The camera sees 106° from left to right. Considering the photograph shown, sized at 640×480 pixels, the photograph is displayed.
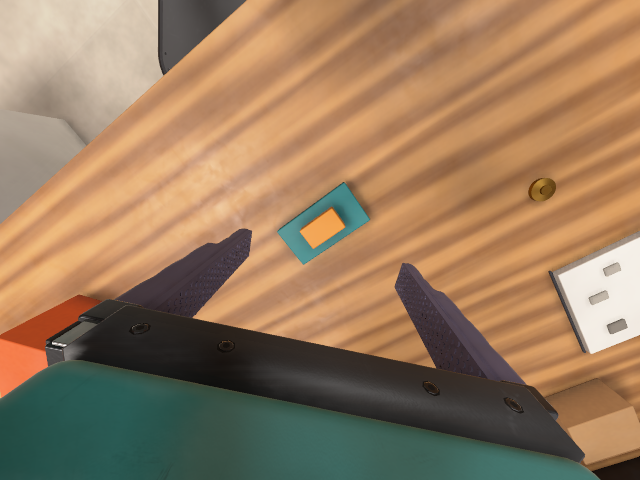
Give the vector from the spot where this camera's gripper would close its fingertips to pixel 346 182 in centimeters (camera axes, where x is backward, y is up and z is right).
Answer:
(-16.3, 10.5, 3.6)

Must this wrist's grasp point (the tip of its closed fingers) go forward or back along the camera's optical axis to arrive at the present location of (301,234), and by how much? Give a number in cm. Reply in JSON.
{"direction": "forward", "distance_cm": 17.2}

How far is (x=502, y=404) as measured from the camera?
0.223 ft

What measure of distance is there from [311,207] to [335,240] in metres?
0.064

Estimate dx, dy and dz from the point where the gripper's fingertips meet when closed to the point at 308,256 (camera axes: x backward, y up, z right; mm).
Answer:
(-182, -10, -23)

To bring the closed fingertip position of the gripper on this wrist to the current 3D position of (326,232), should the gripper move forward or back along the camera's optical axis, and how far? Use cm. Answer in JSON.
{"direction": "forward", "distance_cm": 14.8}

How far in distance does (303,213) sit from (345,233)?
72 mm

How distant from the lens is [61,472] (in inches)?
1.44

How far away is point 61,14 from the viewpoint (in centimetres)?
106.5

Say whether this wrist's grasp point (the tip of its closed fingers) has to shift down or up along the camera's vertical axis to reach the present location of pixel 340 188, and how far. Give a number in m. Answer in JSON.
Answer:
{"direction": "up", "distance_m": 0.092}

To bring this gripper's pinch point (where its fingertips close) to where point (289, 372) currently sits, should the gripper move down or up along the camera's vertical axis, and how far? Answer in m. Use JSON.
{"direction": "down", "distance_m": 0.018}

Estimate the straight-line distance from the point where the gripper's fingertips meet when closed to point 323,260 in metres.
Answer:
0.204

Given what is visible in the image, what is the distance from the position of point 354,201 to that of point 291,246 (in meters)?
0.121

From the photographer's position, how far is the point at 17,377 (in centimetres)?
35.7

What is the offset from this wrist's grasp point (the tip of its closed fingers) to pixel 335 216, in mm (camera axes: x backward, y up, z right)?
(-141, 50, 18)

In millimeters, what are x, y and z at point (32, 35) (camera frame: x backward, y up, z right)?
(-1094, 925, -1301)

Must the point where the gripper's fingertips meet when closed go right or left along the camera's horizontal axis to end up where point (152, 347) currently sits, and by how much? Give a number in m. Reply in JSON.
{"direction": "left", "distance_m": 0.047}

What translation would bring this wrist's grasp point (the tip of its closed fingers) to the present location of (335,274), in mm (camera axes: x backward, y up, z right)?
(-209, -43, 23)

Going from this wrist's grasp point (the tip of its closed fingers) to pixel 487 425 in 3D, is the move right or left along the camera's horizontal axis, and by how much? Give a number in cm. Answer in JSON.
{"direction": "right", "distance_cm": 3.8}

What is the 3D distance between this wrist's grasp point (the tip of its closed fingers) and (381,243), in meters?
0.213
